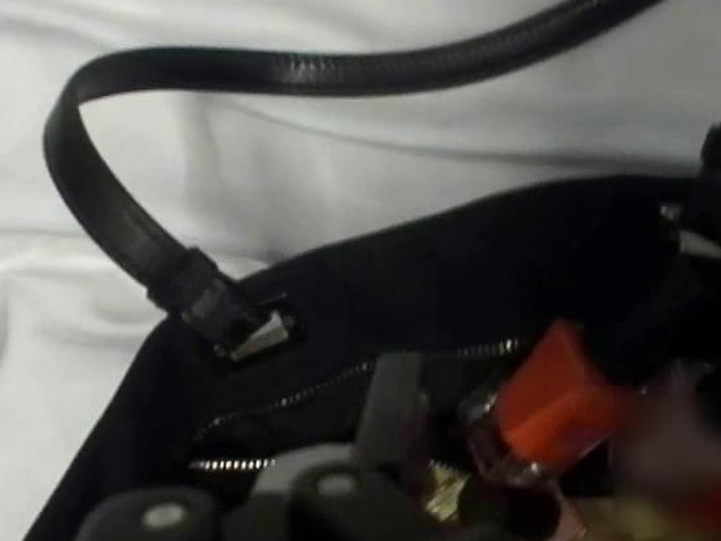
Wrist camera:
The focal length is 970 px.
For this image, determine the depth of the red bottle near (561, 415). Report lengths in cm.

24.3

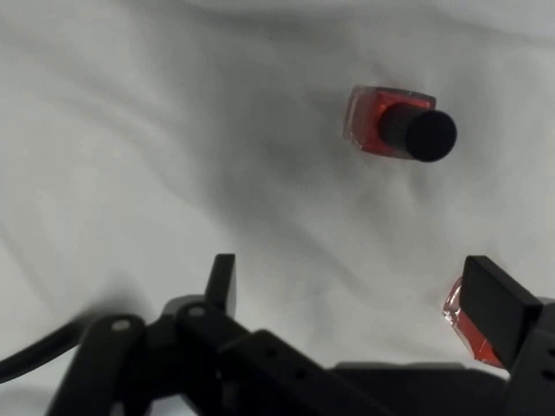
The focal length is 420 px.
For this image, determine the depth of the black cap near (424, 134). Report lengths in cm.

14.3

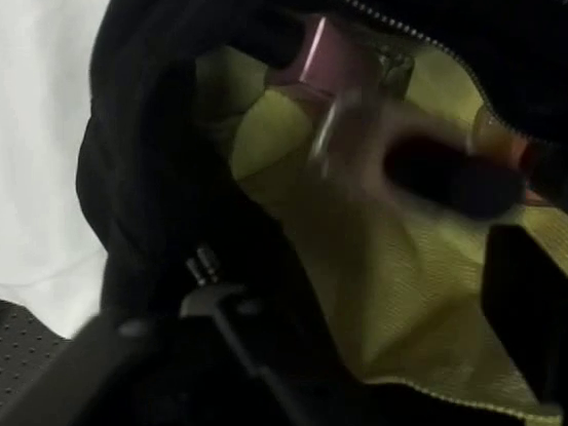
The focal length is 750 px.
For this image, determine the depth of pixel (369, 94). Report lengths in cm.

26.4

